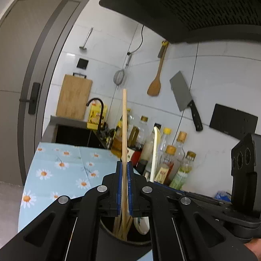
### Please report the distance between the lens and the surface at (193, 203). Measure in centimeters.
6.1 cm

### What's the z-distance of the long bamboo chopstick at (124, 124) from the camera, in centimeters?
13.6 cm

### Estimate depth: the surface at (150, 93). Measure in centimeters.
66.7 cm

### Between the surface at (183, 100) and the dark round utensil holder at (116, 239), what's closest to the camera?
the dark round utensil holder at (116, 239)

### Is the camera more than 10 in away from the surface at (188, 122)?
yes

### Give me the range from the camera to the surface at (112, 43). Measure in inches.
37.6 in

